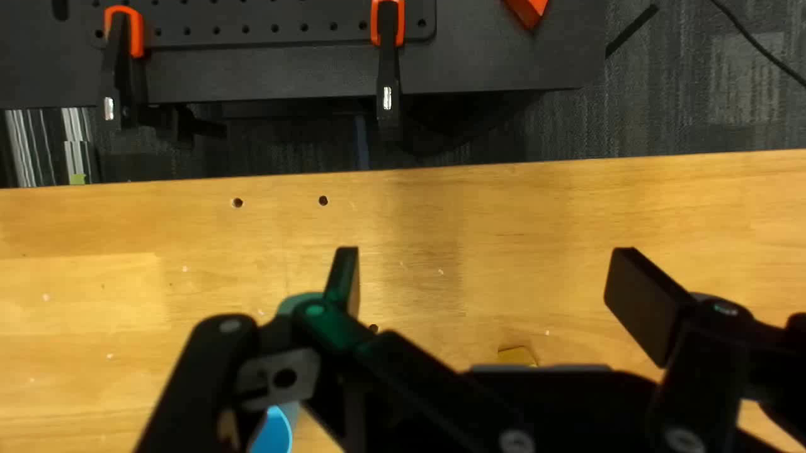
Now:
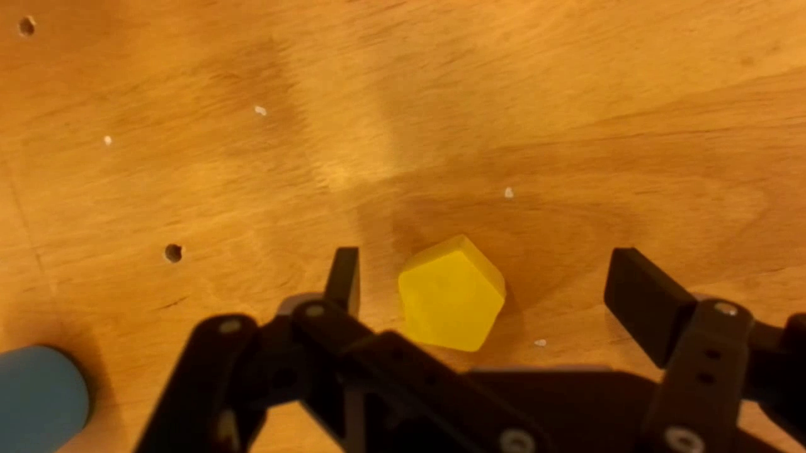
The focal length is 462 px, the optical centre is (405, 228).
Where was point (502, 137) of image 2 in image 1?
[551, 308]
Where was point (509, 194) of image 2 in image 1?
[548, 333]
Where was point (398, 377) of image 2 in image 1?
on the gripper
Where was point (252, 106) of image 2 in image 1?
[437, 268]
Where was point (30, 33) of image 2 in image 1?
[324, 204]
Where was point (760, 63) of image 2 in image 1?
hidden
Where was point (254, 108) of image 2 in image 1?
[438, 269]
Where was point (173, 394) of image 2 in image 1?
on the gripper
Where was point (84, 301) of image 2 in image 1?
hidden
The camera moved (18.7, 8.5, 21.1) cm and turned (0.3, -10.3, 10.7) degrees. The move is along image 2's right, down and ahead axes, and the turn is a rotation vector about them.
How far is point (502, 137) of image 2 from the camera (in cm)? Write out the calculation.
Match in image 1: (551, 308)
Lens distortion: small
With the camera's turn undone = (551, 308) rotated by (-0.3, 10.3, -10.7) degrees = (663, 278)
Parallax in x = 663 - 502 = 161 px
Pixels from centre = 663 - 405 = 258 px
Depth = (focal length * move right - pixels from centre * move ahead) / parallax = (462 * 18.7 - 258 * 21.1) / 161 = (8639.4 - 5443.8) / 161 = 3195.6 / 161 = 19.8 cm
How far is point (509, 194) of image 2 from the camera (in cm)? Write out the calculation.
Match in image 1: (548, 333)
Lens distortion: small
With the camera's turn undone = (548, 333) rotated by (-0.3, 10.3, -10.7) degrees = (665, 305)
Parallax in x = 665 - 509 = 156 px
Pixels from centre = 665 - 405 = 260 px
Depth = (focal length * move right - pixels from centre * move ahead) / parallax = (462 * 18.7 - 260 * 21.1) / 156 = (8639.4 - 5486) / 156 = 3153.4 / 156 = 20.2 cm
